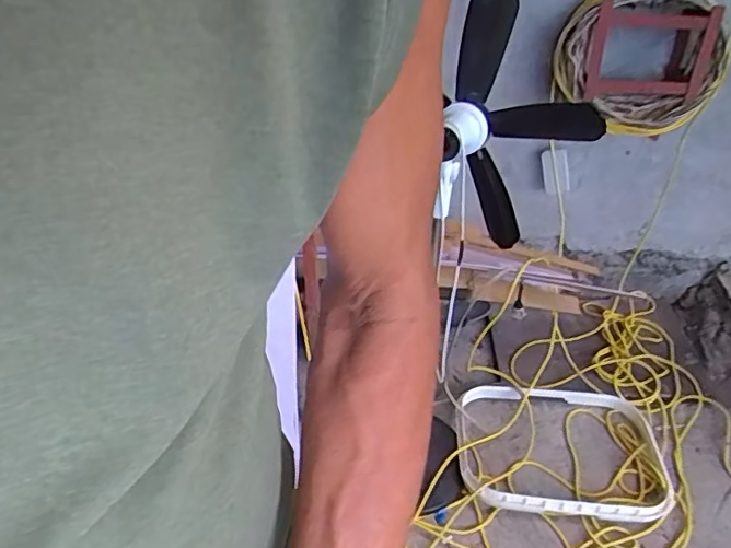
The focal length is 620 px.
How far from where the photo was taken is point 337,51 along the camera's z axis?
20.1cm

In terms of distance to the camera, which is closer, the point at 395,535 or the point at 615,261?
the point at 395,535

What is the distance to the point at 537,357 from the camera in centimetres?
162.8

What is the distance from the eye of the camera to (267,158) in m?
0.205

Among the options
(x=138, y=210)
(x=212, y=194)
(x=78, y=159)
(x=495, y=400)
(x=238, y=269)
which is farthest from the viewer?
(x=495, y=400)

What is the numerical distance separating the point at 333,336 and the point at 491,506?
1.106m

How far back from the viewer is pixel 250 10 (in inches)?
6.94

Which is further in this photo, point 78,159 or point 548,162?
point 548,162

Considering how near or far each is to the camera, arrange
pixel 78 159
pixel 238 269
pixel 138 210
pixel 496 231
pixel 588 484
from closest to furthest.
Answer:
pixel 78 159 → pixel 138 210 → pixel 238 269 → pixel 496 231 → pixel 588 484

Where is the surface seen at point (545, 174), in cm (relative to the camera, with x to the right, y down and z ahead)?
(43.4, -24.1, 150.3)

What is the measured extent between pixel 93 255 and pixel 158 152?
36 mm

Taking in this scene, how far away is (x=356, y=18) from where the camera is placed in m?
0.195

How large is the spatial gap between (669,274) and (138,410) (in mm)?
1753

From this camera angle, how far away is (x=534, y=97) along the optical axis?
4.581 ft

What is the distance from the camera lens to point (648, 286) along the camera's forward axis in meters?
1.786

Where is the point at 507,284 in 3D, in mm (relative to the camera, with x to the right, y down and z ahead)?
(301, 23, 1325)

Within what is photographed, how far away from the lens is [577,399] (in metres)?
1.544

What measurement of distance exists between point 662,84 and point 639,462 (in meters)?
0.840

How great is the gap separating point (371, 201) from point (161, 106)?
0.385 ft

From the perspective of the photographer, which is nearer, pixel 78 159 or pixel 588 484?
pixel 78 159

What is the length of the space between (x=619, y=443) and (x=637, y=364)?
0.240 meters

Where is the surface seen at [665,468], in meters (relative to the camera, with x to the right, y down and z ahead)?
(0.668, 0.433, 1.402)

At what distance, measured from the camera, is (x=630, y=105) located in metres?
1.358
